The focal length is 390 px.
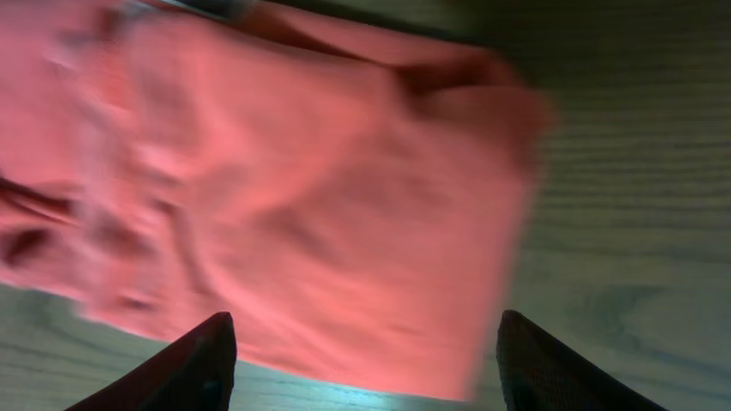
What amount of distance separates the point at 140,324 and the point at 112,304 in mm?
18

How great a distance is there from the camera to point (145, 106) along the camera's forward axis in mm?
168

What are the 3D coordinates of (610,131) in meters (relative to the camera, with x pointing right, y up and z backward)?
(0.104, 0.032, -0.163)

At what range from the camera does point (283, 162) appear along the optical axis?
16.3 cm

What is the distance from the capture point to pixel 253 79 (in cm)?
15.6

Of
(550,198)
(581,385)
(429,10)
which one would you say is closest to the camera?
(581,385)

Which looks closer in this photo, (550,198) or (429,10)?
(429,10)

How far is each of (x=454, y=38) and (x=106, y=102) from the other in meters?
0.154

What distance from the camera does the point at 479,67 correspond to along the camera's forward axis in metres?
0.157

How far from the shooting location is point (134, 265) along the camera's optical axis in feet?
0.643

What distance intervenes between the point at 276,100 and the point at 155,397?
118 mm

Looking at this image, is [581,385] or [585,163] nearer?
[581,385]

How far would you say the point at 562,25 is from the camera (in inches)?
5.99

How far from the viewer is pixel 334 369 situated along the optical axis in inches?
7.63

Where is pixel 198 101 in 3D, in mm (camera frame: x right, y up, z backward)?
(-70, 44, -163)

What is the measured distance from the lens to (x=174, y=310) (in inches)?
8.01

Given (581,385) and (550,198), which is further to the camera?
(550,198)

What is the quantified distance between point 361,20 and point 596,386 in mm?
150

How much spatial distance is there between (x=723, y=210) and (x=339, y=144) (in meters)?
0.169

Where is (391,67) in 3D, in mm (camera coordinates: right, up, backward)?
(10, 54, -151)

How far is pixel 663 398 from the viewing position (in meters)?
0.206

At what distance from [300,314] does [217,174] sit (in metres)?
0.075

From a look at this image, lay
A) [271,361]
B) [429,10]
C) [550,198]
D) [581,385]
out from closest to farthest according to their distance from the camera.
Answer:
[581,385] < [429,10] < [550,198] < [271,361]
